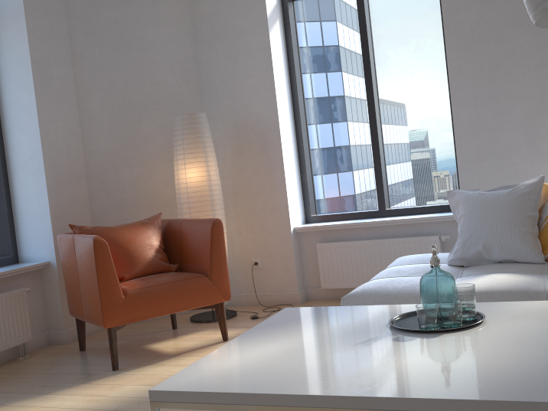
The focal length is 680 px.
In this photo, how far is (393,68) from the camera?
17.6ft

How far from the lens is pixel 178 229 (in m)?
4.62

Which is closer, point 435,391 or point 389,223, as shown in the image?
point 435,391

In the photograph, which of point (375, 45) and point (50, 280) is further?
point (375, 45)

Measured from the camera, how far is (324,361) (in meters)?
2.06

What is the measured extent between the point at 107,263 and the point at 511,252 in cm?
221

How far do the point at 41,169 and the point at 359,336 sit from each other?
3.19 m

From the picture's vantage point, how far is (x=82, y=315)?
13.9 ft

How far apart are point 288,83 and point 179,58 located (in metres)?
0.90

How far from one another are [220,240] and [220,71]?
1712mm

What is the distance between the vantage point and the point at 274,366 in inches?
81.2

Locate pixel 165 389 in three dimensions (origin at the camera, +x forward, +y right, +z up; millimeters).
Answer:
(1944, -312, -530)

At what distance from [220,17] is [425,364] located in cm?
406

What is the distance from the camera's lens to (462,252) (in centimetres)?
366

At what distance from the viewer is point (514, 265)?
3470 mm

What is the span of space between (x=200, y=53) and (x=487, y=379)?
168 inches

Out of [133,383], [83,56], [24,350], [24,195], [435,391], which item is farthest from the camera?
[83,56]

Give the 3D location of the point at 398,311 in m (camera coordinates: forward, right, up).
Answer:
(2.65, 0.48, -0.41)

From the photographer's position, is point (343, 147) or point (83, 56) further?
point (343, 147)

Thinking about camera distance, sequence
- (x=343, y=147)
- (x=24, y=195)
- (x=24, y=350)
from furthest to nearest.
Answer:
1. (x=343, y=147)
2. (x=24, y=195)
3. (x=24, y=350)

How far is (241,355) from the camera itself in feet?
7.34

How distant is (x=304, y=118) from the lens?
5667 millimetres

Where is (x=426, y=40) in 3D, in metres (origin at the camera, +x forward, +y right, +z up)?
(5.25, 1.17, 1.27)
